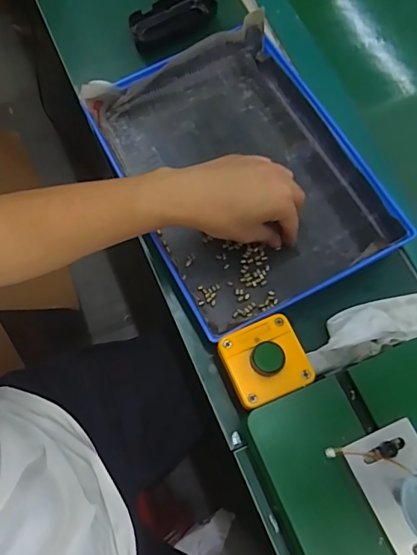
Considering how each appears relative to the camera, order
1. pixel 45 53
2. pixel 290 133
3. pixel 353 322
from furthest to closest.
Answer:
pixel 45 53 → pixel 290 133 → pixel 353 322

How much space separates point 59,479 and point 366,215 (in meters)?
0.41

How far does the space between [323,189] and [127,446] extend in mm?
386

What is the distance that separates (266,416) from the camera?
394mm

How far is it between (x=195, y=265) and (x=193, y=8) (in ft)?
1.18

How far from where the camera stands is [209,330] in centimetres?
44.3

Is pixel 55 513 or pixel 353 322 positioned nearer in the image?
pixel 55 513

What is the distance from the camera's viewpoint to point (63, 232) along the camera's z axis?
409 millimetres

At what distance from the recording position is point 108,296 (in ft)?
4.07

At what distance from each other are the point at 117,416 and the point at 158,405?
0.183 ft

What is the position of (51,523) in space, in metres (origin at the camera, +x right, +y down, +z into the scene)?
(-0.125, 0.196, 0.361)

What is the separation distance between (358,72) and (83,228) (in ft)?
1.37

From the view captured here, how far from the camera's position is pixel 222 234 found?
17.25 inches

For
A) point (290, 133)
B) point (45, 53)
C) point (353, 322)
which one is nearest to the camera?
point (353, 322)

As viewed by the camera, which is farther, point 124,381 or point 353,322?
point 124,381

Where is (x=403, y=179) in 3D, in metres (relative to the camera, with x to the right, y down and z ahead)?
(0.228, -0.115, 0.570)

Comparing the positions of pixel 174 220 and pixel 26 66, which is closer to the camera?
pixel 174 220

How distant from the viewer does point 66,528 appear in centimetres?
37.4

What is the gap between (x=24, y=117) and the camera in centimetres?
150.9

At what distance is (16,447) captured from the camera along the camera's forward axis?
40.2cm

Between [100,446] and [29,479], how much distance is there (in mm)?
205

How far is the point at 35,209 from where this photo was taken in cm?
40.8

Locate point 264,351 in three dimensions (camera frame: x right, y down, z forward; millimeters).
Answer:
(47, 64, 405)
